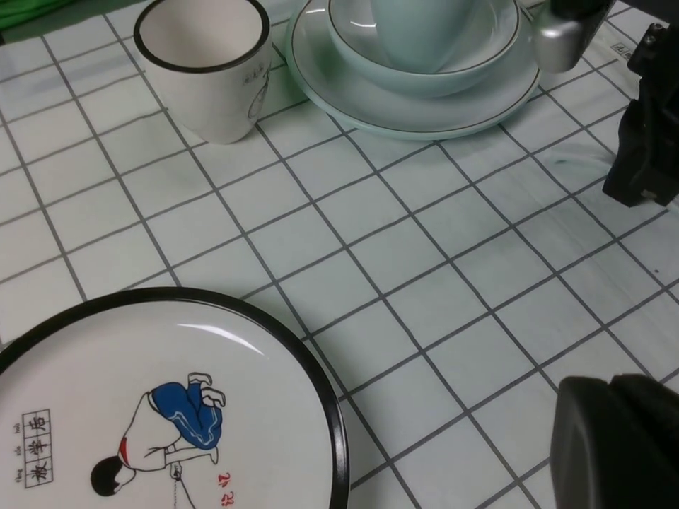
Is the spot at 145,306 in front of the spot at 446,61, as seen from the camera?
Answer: Yes
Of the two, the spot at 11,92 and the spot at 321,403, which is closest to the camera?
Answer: spot at 321,403
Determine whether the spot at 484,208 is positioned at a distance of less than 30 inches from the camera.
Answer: Yes
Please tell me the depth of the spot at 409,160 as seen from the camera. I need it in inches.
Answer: 16.5
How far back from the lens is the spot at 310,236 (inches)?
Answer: 15.2
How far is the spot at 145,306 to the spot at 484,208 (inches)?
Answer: 8.2
